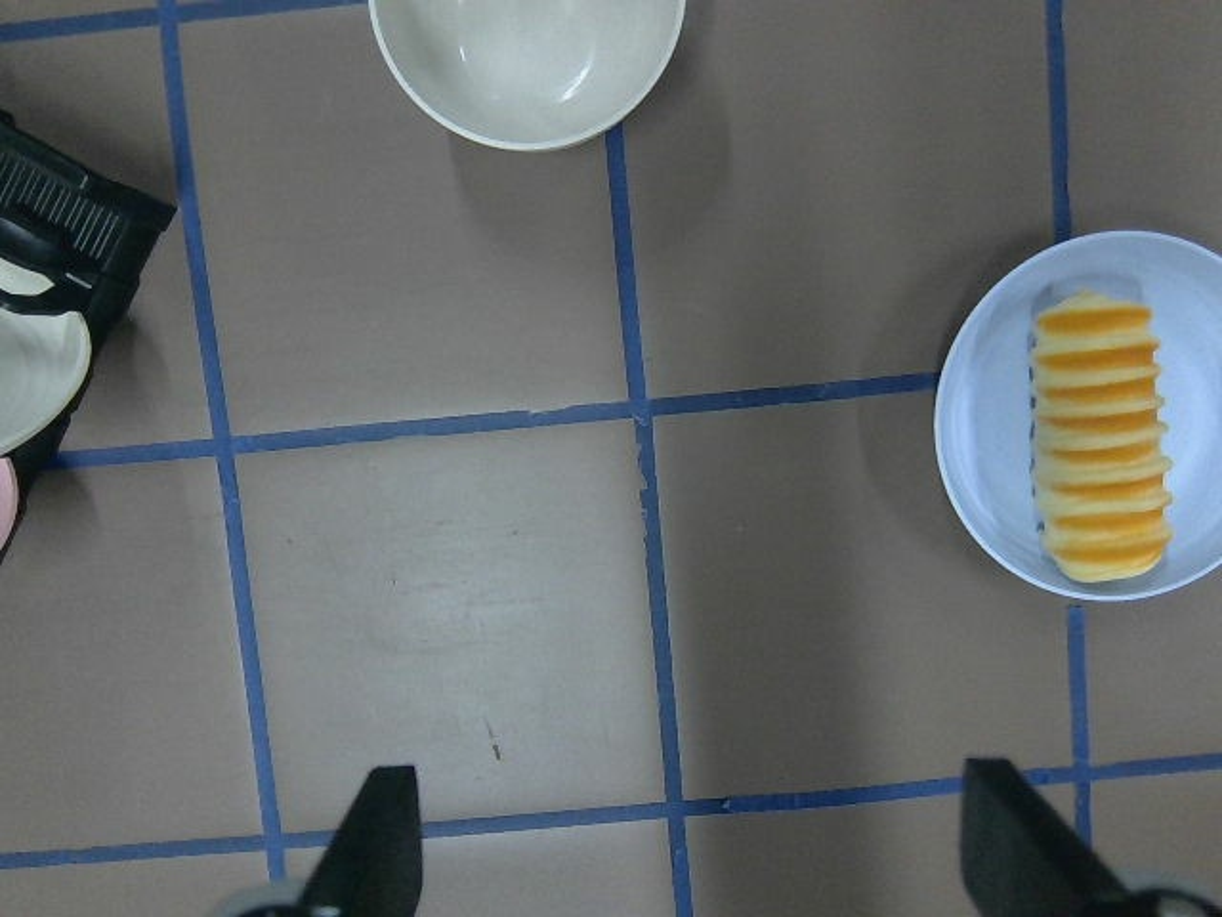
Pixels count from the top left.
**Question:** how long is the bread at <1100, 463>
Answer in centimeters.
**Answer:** approximately 15.1 cm

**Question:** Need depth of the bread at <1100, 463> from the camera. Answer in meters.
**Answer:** approximately 0.461 m

